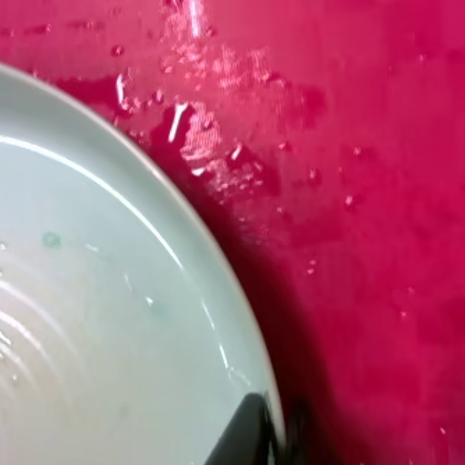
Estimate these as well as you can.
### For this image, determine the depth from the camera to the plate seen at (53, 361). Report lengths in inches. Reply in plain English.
Maybe 4.2 inches.

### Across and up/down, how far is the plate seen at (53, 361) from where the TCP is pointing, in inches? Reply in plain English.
Just 2.1 inches to the left and 0.1 inches up.

